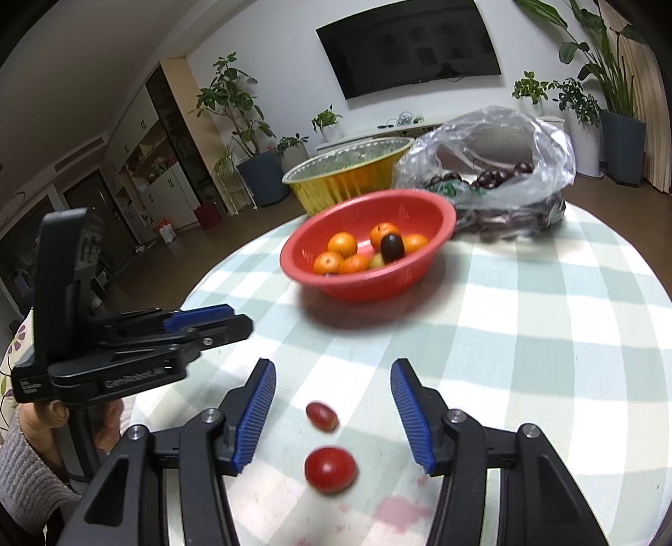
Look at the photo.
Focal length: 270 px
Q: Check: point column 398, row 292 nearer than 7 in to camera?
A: nope
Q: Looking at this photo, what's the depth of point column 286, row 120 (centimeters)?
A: around 234.9 cm
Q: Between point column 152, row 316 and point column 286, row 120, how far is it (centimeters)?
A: around 269.8 cm
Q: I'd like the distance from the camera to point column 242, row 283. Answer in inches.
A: around 16.0 in
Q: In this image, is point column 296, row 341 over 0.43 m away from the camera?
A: nope
